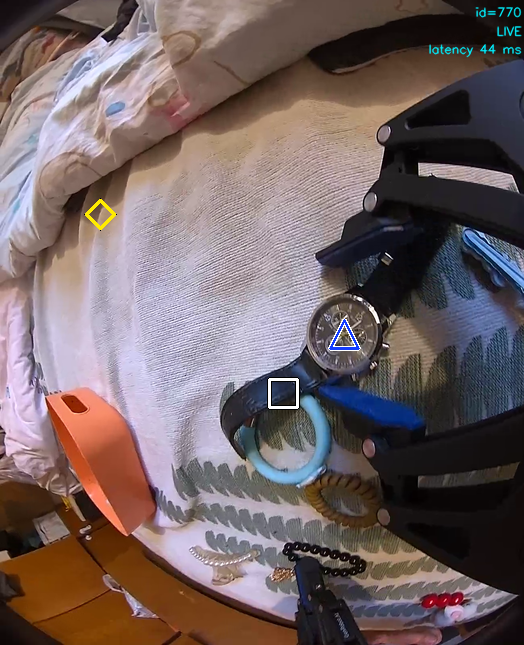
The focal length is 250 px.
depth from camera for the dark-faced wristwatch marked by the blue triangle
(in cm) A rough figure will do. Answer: ~11 centimeters
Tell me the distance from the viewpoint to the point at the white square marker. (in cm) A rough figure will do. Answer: ~12 centimeters
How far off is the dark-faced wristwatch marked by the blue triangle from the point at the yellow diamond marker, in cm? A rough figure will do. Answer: ~27 centimeters
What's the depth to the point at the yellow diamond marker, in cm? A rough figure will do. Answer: ~22 centimeters
